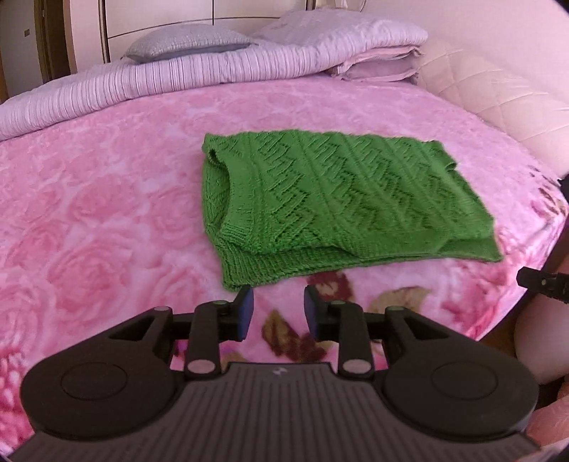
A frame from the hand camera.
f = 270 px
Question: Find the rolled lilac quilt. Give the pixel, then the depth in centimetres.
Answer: (178, 78), 64.7 centimeters

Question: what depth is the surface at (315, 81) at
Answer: 79.0 centimeters.

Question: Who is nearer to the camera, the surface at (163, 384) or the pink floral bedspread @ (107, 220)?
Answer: The surface at (163, 384).

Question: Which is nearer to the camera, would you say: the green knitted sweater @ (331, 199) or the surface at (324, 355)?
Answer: The surface at (324, 355).

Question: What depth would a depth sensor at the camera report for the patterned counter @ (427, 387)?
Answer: Not found.

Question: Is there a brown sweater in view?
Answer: No.

